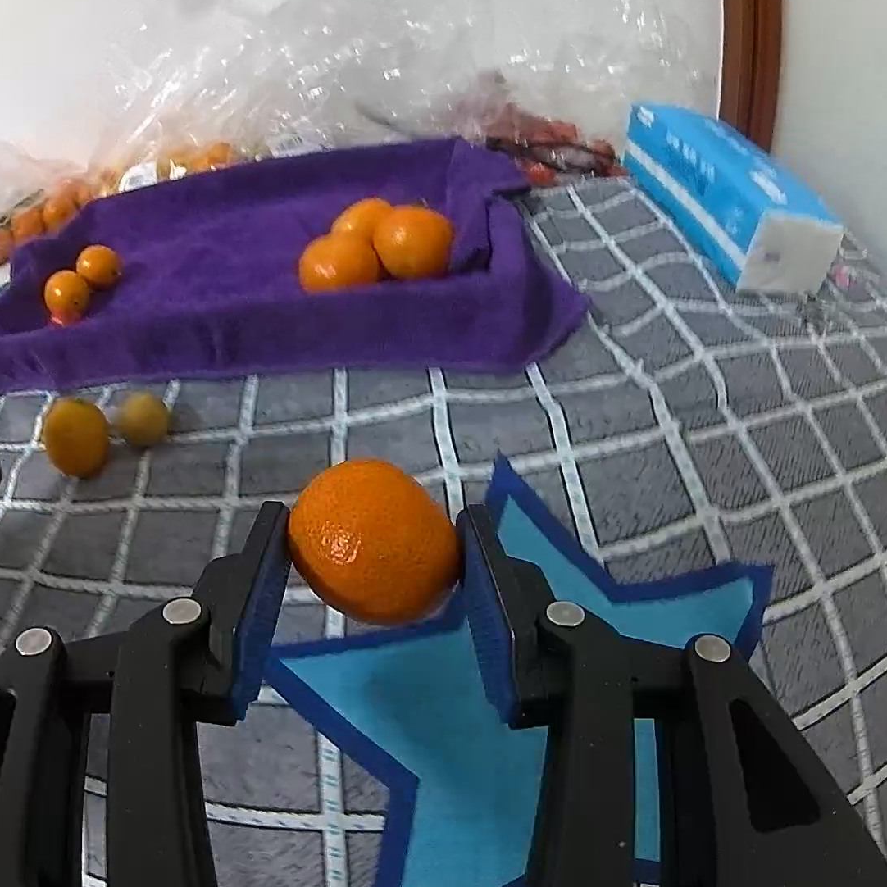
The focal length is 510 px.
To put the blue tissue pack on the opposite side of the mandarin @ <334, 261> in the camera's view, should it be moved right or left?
left
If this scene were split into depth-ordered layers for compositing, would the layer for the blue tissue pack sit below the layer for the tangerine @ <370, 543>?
yes
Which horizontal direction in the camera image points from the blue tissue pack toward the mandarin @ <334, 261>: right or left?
left
